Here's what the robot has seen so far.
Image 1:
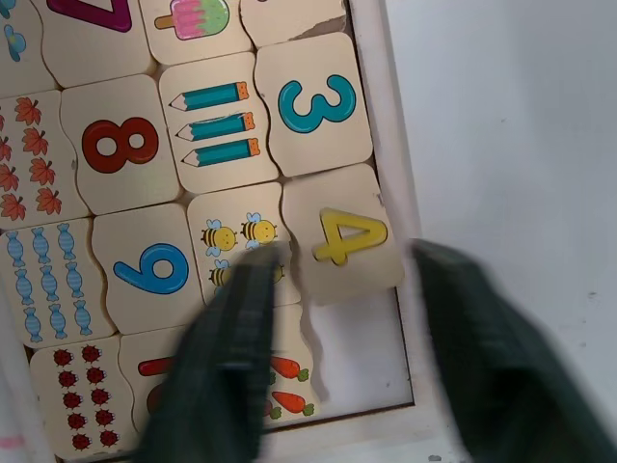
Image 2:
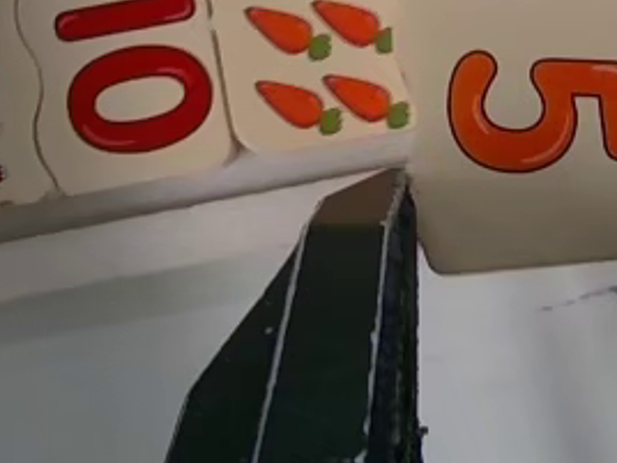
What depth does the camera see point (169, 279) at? 14 cm.
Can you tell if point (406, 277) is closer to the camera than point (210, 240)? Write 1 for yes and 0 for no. 1
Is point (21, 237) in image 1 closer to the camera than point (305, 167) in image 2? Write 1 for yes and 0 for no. 1
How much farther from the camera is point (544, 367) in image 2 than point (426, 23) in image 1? 3 cm.
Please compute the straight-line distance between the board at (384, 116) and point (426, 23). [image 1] 3 cm.
